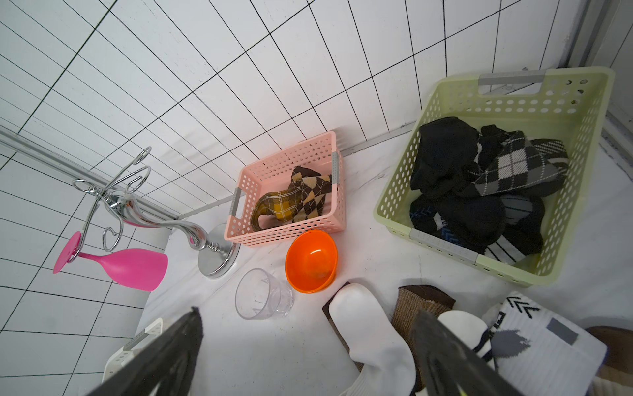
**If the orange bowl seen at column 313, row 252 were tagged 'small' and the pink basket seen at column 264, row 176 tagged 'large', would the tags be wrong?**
no

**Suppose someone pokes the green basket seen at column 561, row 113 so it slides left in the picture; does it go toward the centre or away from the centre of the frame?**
toward the centre

